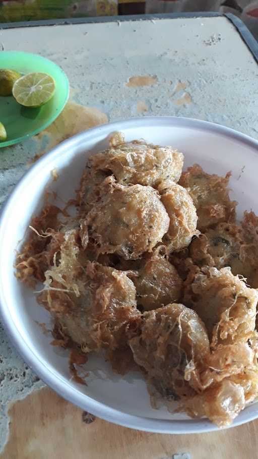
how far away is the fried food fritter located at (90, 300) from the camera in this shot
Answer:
399 millimetres.
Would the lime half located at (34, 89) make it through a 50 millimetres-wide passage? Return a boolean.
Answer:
True
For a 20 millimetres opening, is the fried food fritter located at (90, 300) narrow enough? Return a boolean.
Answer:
False
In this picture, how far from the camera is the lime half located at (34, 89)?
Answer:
553 millimetres.
